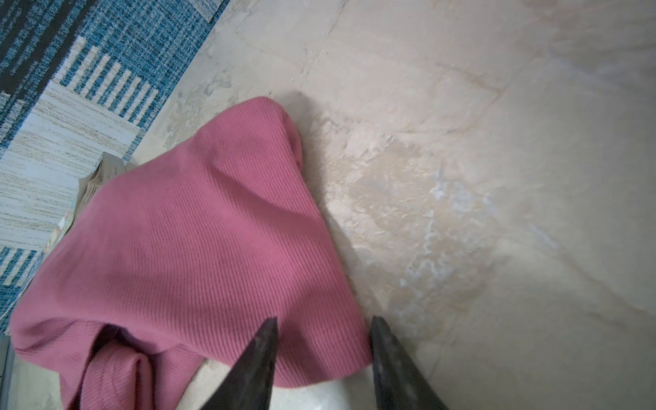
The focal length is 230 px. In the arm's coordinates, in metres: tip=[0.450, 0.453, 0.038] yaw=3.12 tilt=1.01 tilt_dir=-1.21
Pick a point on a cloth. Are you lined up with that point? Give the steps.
Cloth: pixel (195, 231)
Spot straight below the gripper: (321, 334)
Gap right in the picture ≈ -0.066 m
Gap up in the picture ≈ 0.046 m
Picture right, in the arm's axes = (cos(yaw), sin(yaw)) = (cos(3.12), sin(3.12)) = (-1.000, 0.022)
Picture up, in the arm's axes = (-sin(yaw), cos(yaw)) = (-0.022, -1.000)
Move = gap right · picture right + gap up · picture up = -0.066 · (-1.000, 0.022) + 0.046 · (-0.022, -1.000) = (0.065, -0.047) m
Goal = tip + move = (0.450, 0.453) + (0.065, -0.047) = (0.515, 0.406) m
Length of the move = √(0.065² + (-0.047)²) = 0.080 m
Lined up (within 0.02 m)? 0.080 ≥ 0.02, so no
